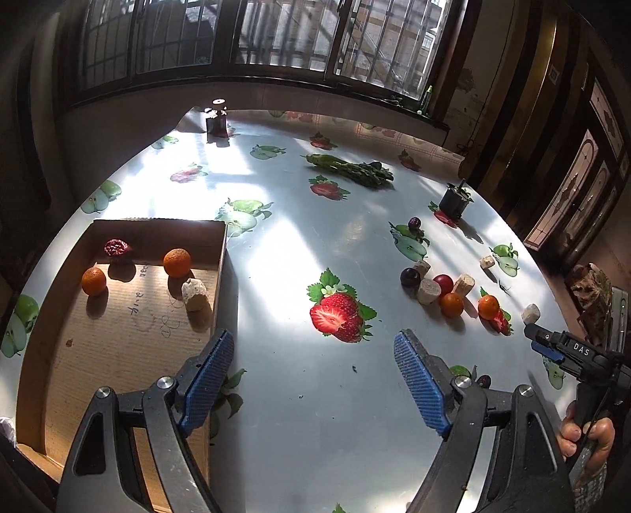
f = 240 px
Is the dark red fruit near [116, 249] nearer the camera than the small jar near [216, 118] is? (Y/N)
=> Y
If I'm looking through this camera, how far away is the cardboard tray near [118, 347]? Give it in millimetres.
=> About 166 mm from the camera.
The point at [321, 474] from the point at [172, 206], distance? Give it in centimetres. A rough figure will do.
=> 39 cm
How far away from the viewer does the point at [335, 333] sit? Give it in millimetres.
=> About 238 mm.
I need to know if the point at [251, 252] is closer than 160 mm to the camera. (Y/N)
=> N
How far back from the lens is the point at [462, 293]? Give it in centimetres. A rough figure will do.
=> Estimated at 30 cm.
